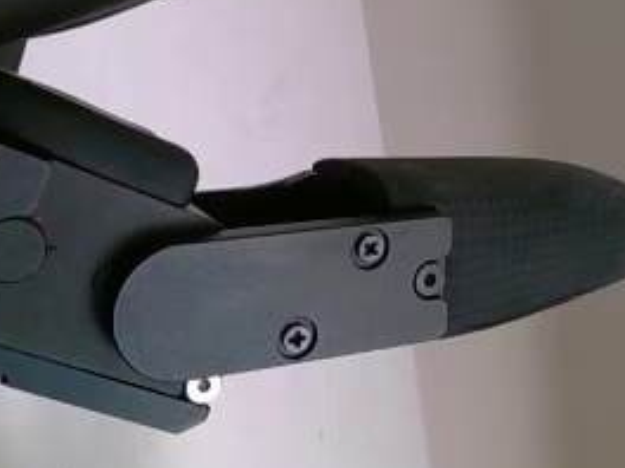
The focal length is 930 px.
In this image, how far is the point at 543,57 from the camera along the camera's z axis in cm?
38.8

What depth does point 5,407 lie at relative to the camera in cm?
19.9

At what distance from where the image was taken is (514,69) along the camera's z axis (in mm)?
395

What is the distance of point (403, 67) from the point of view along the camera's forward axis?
16.23 inches

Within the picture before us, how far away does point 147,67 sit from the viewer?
0.251 metres

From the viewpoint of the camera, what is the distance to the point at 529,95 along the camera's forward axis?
0.398m

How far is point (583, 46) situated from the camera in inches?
14.93

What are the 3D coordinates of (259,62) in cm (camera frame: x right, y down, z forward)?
(-1.8, -5.8, 31.1)

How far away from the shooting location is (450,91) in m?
0.410

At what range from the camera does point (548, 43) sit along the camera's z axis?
0.384 meters
